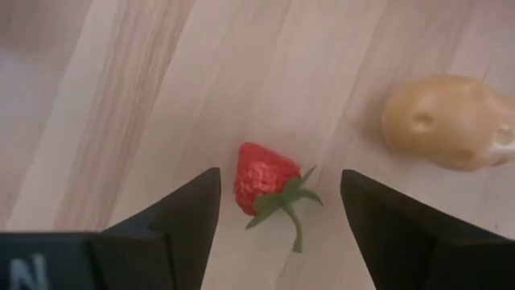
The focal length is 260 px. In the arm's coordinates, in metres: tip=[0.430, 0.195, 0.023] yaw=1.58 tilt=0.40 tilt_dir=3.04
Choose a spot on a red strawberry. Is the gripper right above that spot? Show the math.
Red strawberry: at (259, 179)
Spot straight below the gripper: (280, 186)
Error right in the picture ≈ -0.010 m
Error up in the picture ≈ 0.003 m
Picture right, in the arm's axes = (cos(yaw), sin(yaw)) = (cos(1.58), sin(1.58)) = (-0.009, 1.000)
Picture up, in the arm's axes = (-sin(yaw), cos(yaw)) = (-1.000, -0.009)
Move = error right · picture right + error up · picture up = -0.010 · (-0.009, 1.000) + 0.003 · (-1.000, -0.009) = (-0.003, -0.010) m
New position = tip + move = (0.430, 0.195) + (-0.003, -0.010) = (0.427, 0.185) m
Distance to move = √((-0.003)² + (-0.010)²) = 0.010 m
Lined up (within 0.02 m)? 0.010 < 0.02, so yes
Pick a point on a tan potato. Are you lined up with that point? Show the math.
Tan potato: at (447, 121)
Spot straight below the gripper: (280, 186)
Error right in the picture ≈ 0.069 m
Error up in the picture ≈ 0.028 m
Picture right, in the arm's axes = (cos(yaw), sin(yaw)) = (cos(1.58), sin(1.58)) = (-0.009, 1.000)
Picture up, in the arm's axes = (-sin(yaw), cos(yaw)) = (-1.000, -0.009)
Move = error right · picture right + error up · picture up = 0.069 · (-0.009, 1.000) + 0.028 · (-1.000, -0.009) = (-0.029, 0.069) m
New position = tip + move = (0.430, 0.195) + (-0.029, 0.069) = (0.401, 0.264) m
Distance to move = √((-0.029)² + 0.069²) = 0.075 m
Lined up (within 0.02 m)? 0.075 ≥ 0.02, so no
